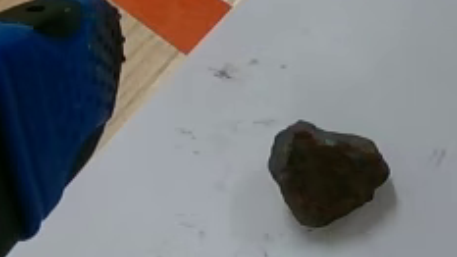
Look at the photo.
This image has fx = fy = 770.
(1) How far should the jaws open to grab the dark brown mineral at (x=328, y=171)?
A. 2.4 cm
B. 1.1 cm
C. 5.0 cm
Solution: A
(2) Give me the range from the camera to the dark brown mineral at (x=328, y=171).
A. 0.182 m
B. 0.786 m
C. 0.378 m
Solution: A
